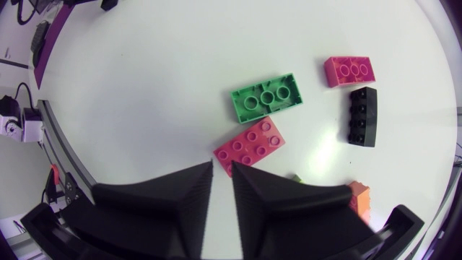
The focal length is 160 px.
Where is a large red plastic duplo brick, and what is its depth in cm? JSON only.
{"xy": [250, 146], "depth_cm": 15.1}
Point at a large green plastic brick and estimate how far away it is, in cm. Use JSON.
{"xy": [267, 97], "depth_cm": 15.2}
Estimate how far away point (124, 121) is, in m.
0.193
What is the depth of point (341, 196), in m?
0.044
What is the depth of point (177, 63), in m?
0.183
